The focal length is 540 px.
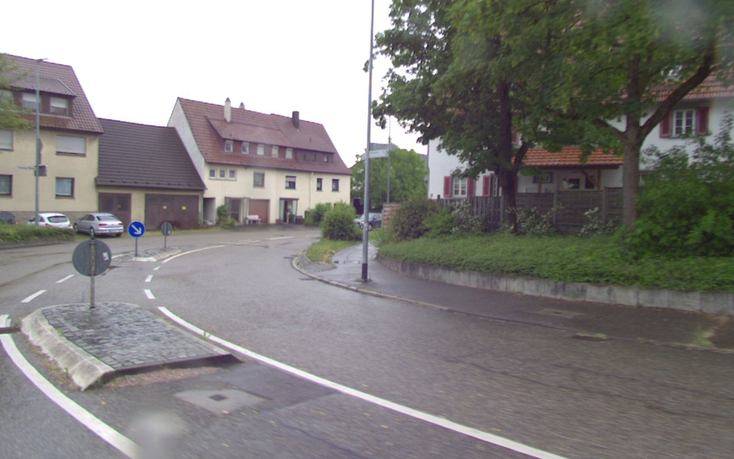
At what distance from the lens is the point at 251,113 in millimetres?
51859

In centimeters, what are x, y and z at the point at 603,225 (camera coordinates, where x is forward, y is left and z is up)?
(1533, -647, 11)

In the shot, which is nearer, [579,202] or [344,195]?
[579,202]

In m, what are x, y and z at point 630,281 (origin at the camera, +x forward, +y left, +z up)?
(10.76, -5.02, -0.96)

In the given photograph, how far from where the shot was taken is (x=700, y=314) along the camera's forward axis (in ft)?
32.2

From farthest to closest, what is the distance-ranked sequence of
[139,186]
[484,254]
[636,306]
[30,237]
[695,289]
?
[139,186] → [30,237] → [484,254] → [636,306] → [695,289]

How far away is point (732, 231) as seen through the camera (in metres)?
10.2

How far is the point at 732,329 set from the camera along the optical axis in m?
8.78

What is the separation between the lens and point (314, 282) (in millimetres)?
16476

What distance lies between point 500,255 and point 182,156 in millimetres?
36734

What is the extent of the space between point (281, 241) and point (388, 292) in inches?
850

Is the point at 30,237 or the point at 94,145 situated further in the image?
the point at 94,145

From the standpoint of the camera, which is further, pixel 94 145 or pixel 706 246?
pixel 94 145

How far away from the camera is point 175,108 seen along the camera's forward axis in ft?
150

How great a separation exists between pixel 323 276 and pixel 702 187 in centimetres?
1044

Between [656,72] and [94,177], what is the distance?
35.7 m

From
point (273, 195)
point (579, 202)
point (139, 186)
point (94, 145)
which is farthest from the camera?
point (273, 195)

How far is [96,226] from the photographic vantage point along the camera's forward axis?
1276 inches

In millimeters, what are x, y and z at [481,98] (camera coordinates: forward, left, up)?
(16282, -3393, 3803)

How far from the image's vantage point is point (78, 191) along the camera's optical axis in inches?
1408

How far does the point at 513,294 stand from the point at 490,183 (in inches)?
523

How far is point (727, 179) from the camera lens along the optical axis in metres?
10.8

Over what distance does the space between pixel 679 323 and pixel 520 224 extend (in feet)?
28.2
